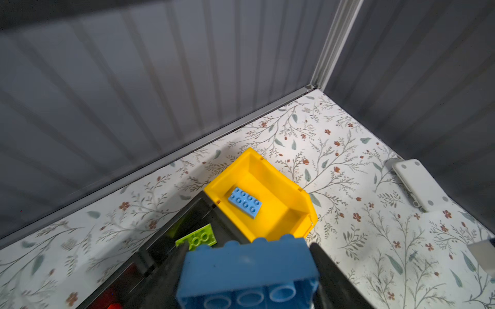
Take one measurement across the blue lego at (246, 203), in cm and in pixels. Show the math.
Actual size: about 6.4 cm
Edge pixels: (231, 193), (258, 211)
Apparent size = sqrt((258 - 231)^2 + (211 - 193)^2) = 32 px
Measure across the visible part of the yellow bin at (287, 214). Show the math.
Actual size: about 12.0 cm
Edge pixels: (238, 228), (290, 180)
Apparent size = sqrt((290 - 238)^2 + (228 - 180)^2) = 71 px
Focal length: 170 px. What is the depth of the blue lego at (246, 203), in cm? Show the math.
Distance = focal length * actual size / apparent size = 170 * 6.4 / 32 = 34.0 cm
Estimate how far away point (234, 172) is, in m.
0.343
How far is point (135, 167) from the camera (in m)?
0.418
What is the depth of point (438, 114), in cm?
38.5
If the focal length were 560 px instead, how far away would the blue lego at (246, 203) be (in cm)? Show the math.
Distance = focal length * actual size / apparent size = 560 * 6.4 / 32 = 112.0 cm
